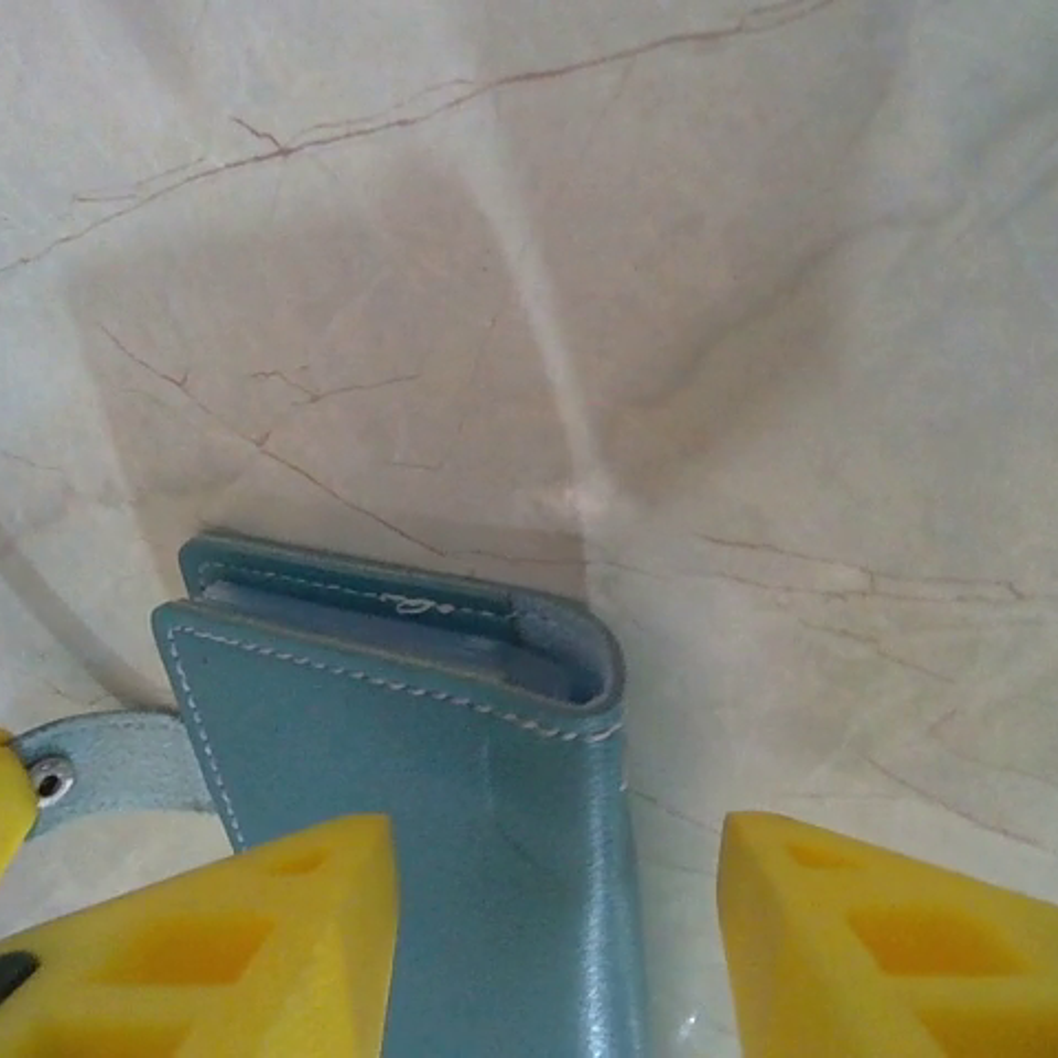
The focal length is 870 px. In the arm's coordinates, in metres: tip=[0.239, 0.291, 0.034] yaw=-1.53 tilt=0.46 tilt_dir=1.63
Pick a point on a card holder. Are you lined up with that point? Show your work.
Card holder: pixel (347, 684)
Going straight down, the gripper lands at: (571, 830)
Error right in the picture ~ -0.030 m
Error up in the picture ~ 0.010 m
Picture right, in the arm's axes = (cos(yaw), sin(yaw)) = (cos(-1.53), sin(-1.53)) = (0.041, -0.999)
Picture up, in the arm's axes = (-sin(yaw), cos(yaw)) = (0.999, 0.041)
Move = error right * picture right + error up * picture up = -0.030 * (0.041, -0.999) + 0.010 * (0.999, 0.041) = (0.009, 0.030) m
New position = tip + move = (0.239, 0.291) + (0.009, 0.030) = (0.248, 0.321) m
Length of the move = sqrt(0.009**2 + 0.030**2) = 0.031 m
Lined up (within 0.02 m)? 0.031 >= 0.02, so no
